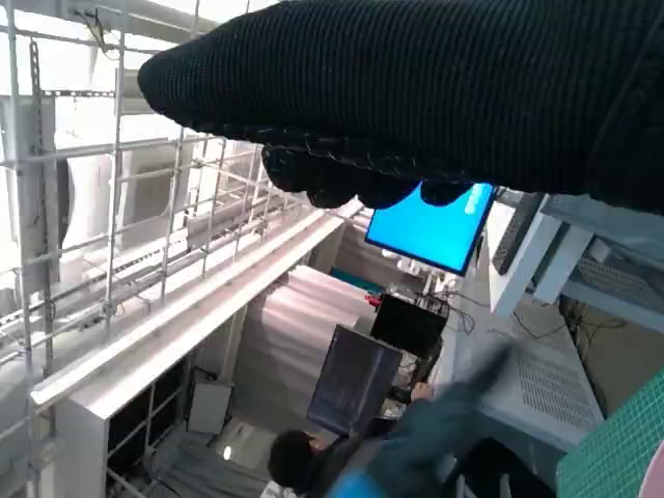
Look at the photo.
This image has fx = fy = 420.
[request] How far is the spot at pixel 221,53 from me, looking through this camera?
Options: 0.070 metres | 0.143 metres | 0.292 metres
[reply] 0.070 metres
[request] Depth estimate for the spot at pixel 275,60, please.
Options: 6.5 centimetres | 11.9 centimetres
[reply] 6.5 centimetres
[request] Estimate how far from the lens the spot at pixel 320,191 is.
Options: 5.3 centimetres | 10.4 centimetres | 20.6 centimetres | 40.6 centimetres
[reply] 10.4 centimetres
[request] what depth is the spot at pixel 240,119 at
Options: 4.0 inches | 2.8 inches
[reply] 2.8 inches
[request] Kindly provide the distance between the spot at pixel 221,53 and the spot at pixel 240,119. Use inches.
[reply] 0.4 inches
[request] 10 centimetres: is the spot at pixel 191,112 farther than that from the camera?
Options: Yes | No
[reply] No
